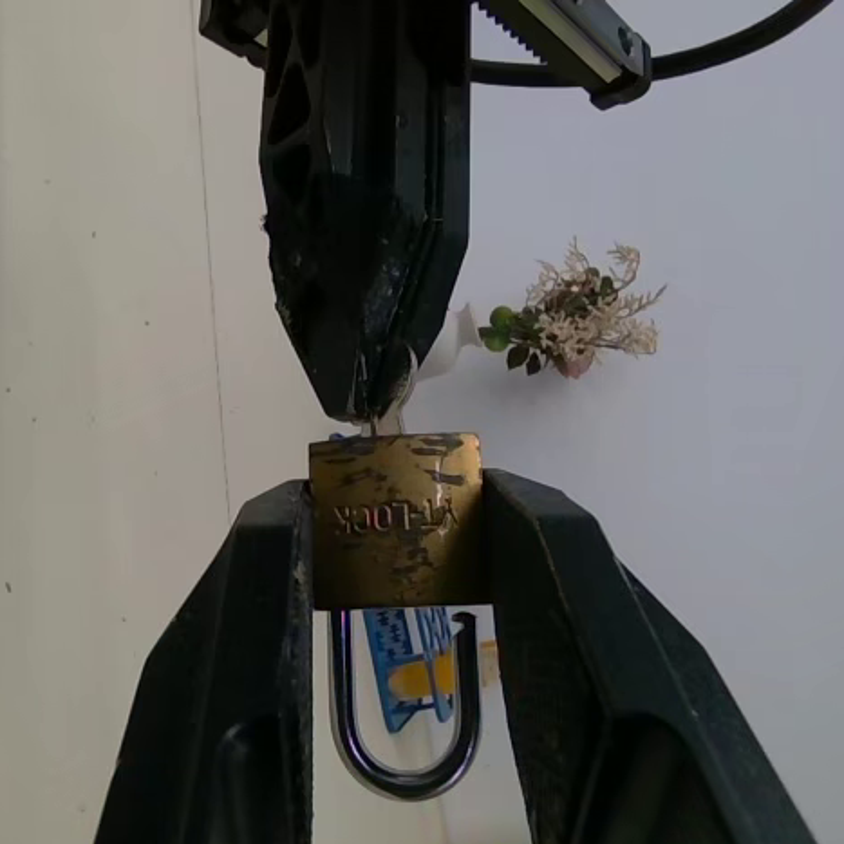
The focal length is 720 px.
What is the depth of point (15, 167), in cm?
26.2
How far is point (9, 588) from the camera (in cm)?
21.1
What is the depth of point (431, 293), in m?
0.105
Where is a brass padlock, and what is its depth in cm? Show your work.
Location: (396, 497)
Endpoints: (394, 436), (402, 605)
Span in pixels = sqrt((402 - 394)**2 + (605 - 436)**2) = 169 px
Actual span ~ 2.3 cm
Depth = focal length * actual span / span in pixels = 720 * 2.3 / 169 = 9.8 cm
